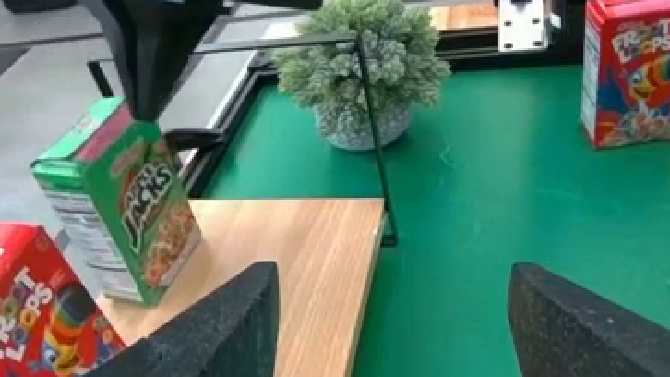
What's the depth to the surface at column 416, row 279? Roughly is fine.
44 cm

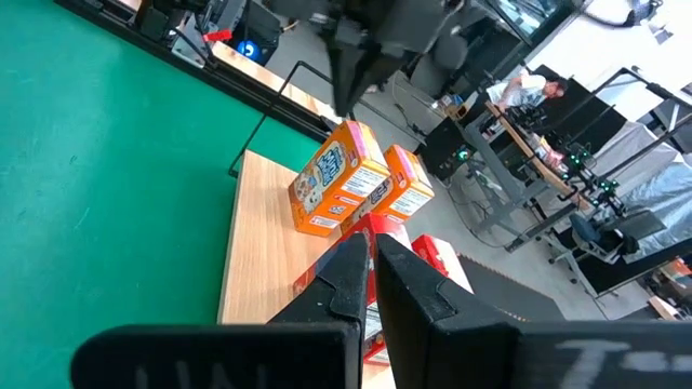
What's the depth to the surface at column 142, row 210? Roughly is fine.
35 cm

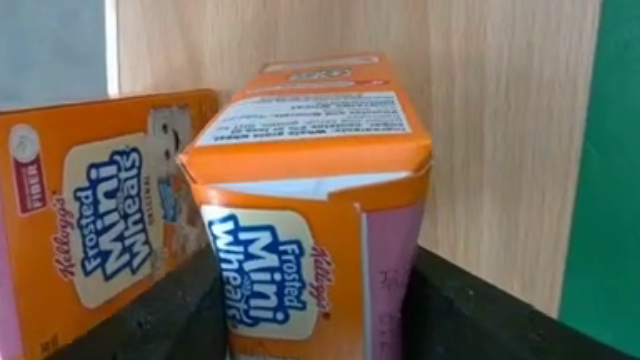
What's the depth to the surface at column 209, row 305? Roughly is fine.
8 cm

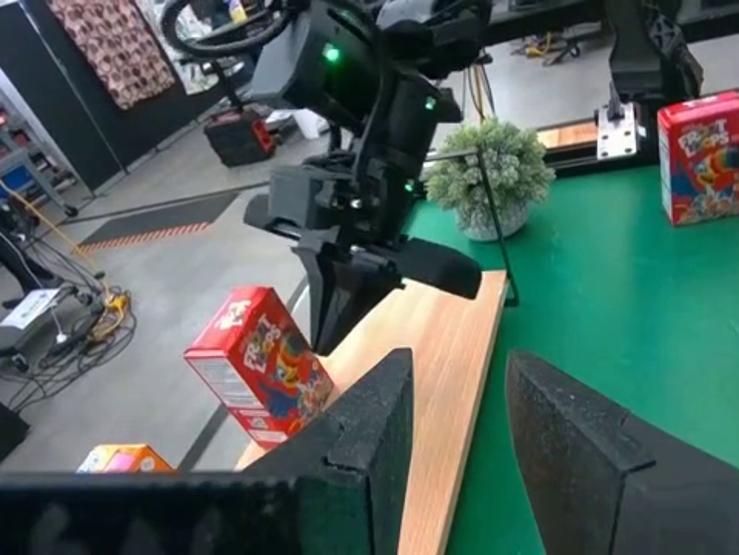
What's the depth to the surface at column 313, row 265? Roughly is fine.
36 cm

